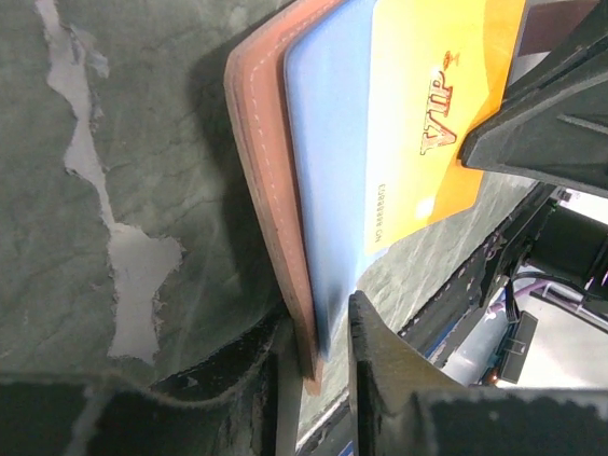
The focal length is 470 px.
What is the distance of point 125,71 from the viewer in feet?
0.26

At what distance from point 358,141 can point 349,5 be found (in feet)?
0.10

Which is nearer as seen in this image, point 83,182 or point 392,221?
point 83,182

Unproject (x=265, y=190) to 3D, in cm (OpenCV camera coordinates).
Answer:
(-0.7, -0.8, 9.5)

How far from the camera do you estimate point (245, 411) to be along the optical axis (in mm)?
69

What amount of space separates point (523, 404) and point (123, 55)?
0.07 meters

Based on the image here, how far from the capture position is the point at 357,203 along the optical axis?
0.13 metres

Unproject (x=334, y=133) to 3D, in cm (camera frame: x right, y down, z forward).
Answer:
(0.7, -2.1, 10.6)

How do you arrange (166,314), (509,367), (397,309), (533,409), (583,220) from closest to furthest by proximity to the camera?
(533,409)
(166,314)
(397,309)
(583,220)
(509,367)

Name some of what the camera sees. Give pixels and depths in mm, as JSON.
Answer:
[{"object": "yellow card", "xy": [429, 121], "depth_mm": 140}, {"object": "blue card", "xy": [328, 175], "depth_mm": 108}]

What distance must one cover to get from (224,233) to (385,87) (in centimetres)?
5.5

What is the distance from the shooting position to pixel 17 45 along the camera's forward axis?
66 millimetres

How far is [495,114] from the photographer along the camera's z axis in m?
0.16

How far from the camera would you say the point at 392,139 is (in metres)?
0.13

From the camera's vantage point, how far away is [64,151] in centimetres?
7.7

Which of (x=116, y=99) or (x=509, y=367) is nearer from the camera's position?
(x=116, y=99)

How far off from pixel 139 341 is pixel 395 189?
0.09m

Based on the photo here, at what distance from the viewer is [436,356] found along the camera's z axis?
334mm
